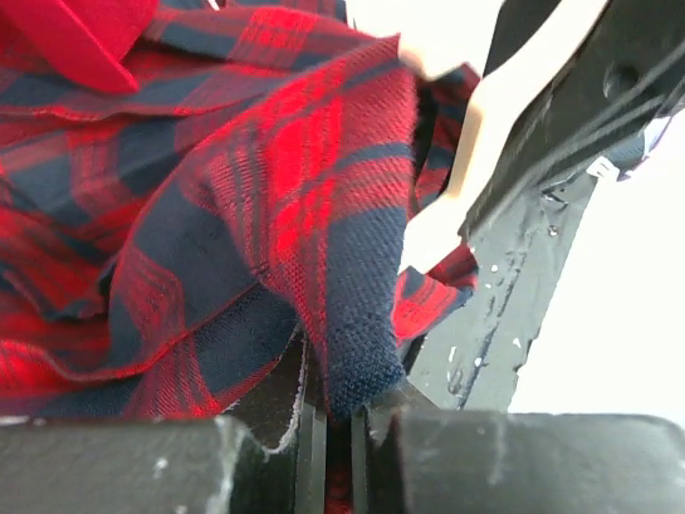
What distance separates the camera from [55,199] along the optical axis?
0.895 ft

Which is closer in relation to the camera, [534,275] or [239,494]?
[239,494]

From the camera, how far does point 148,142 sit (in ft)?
0.845

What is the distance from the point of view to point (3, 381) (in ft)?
0.794

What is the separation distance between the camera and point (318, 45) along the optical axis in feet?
0.850

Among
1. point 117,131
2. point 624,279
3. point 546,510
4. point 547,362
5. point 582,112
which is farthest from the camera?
point 624,279

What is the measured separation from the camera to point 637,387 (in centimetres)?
49.5

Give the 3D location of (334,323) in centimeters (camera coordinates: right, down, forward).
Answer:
(-0.2, 1.4, 10.1)

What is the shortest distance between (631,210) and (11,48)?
54.3 cm

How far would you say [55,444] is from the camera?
0.033 metres

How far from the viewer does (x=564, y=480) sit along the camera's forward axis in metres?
0.031

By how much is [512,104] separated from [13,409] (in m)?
0.257

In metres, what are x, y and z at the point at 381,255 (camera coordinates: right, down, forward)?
(0.008, 0.000, 0.105)

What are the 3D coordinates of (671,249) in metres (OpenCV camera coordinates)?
(0.356, -0.008, 0.525)

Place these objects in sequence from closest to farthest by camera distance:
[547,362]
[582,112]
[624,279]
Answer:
[582,112], [547,362], [624,279]

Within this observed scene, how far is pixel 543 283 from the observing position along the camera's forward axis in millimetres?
467

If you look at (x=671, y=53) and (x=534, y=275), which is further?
(x=534, y=275)

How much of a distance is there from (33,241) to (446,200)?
0.252 meters

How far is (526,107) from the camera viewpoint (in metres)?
0.145

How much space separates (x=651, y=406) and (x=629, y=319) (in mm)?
94

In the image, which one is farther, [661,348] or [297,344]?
[661,348]

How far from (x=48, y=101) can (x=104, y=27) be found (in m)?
0.070

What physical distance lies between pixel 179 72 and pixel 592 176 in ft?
1.346
